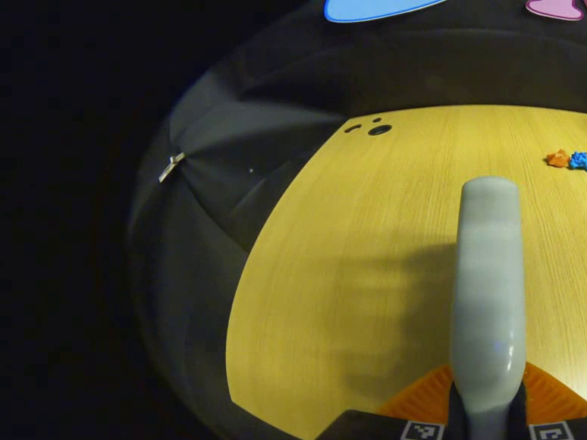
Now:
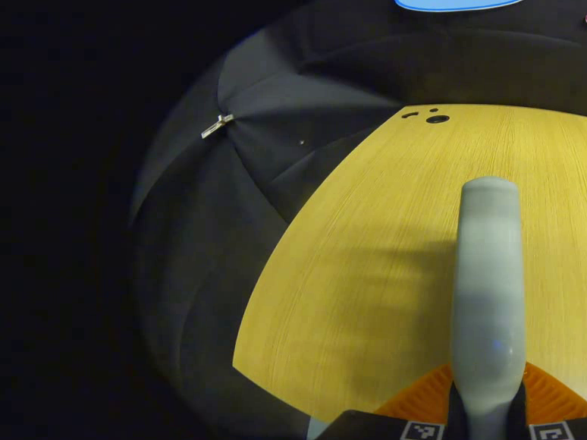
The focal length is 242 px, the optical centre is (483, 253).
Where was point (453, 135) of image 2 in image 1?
[396, 145]
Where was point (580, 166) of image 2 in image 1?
[527, 163]
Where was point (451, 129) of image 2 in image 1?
[394, 138]
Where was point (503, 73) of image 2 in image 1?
[443, 73]
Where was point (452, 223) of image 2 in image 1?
[394, 245]
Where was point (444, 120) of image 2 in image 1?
[386, 130]
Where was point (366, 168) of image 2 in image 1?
[311, 193]
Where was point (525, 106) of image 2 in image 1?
[469, 104]
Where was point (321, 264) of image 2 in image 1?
[281, 300]
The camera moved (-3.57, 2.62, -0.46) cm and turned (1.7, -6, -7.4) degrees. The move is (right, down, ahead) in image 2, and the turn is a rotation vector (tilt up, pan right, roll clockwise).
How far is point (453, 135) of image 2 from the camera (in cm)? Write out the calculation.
In image 1: (396, 145)
Lens distortion: too large to triangulate
Depth by eye ≈ 41.9 cm
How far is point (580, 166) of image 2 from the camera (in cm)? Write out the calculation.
In image 1: (527, 163)
Lens distortion: too large to triangulate
Depth by eye ≈ 36.1 cm
